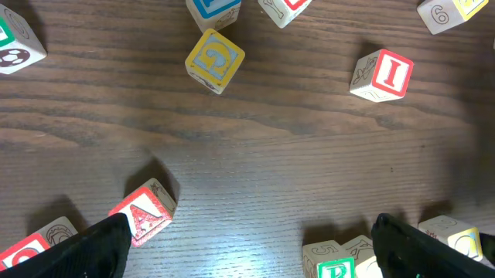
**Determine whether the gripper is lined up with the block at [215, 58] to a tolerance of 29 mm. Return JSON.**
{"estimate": false}

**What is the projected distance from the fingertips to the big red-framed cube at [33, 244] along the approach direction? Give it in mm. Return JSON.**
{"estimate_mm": 36}

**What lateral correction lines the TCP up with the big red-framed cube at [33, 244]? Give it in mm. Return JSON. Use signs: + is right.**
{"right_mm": -130}

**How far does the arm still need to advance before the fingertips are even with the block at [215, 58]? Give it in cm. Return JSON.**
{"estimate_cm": 10.2}

